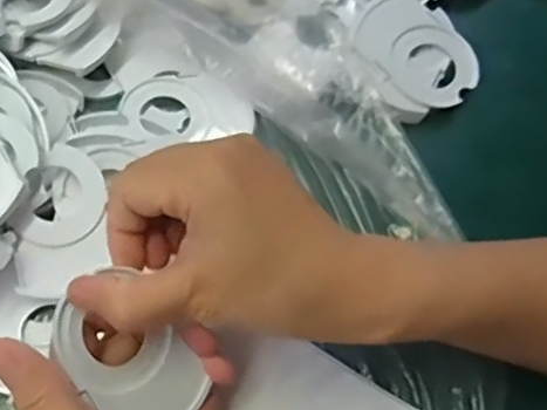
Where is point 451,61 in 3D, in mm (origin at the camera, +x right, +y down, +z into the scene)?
(103, -85, 437)

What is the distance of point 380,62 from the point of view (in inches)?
16.52

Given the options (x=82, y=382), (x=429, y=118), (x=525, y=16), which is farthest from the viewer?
(x=525, y=16)

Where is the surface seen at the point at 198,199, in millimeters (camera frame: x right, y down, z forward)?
(-29, -2, 267)

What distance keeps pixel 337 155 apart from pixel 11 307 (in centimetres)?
19.5

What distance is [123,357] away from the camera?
0.295 metres

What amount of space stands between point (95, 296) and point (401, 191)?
0.623 feet

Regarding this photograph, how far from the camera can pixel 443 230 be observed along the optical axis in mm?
388

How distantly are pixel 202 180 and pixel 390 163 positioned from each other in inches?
6.31

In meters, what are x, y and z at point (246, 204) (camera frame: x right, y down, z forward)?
(-0.011, 0.000, 0.268)

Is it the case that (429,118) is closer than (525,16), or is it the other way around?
(429,118)

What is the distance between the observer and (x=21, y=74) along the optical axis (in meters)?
0.396

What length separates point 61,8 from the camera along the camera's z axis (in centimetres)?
39.6

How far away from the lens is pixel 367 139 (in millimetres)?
401

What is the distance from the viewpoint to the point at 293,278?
0.274m

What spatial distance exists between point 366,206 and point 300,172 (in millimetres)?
41

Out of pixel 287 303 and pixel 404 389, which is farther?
pixel 404 389

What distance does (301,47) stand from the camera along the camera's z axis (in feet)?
1.350

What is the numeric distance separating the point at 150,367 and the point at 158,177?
0.266 feet

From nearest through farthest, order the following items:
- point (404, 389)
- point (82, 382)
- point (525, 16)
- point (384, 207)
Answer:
1. point (82, 382)
2. point (404, 389)
3. point (384, 207)
4. point (525, 16)

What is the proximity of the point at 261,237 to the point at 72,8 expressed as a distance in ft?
0.708

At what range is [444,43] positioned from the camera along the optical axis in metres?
0.438

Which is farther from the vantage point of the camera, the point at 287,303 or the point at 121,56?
the point at 121,56
